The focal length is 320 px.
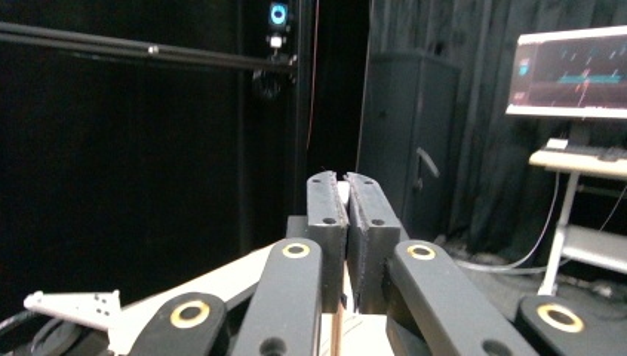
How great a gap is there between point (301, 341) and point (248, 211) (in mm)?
1480

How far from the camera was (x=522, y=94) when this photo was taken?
1539 mm

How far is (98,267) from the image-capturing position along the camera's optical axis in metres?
1.05

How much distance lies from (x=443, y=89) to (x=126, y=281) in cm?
168.1

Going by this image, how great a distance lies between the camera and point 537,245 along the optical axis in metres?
1.72

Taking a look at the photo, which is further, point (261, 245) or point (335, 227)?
point (261, 245)

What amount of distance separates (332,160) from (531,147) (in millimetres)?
1095

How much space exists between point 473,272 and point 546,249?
38.1 centimetres

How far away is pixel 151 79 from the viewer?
108.6 cm

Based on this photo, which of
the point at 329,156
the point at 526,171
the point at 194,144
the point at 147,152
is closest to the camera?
the point at 147,152

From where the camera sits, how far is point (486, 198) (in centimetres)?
189.9

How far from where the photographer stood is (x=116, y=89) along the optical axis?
3.322 feet

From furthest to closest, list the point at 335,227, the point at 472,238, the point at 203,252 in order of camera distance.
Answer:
the point at 472,238 → the point at 203,252 → the point at 335,227

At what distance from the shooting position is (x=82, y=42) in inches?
35.82

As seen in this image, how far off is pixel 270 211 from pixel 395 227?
1545 millimetres

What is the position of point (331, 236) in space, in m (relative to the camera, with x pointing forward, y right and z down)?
(0.078, 0.004, 0.014)

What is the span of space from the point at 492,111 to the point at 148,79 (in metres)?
1.75

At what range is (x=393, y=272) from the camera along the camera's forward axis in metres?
0.07

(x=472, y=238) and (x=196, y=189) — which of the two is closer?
(x=196, y=189)

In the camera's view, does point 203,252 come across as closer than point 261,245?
Yes

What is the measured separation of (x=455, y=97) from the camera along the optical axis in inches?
73.84

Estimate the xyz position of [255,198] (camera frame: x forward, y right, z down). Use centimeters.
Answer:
(150.8, -27.0, 9.4)

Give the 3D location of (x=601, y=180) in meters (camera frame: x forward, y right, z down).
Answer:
(1.480, 1.326, 0.010)
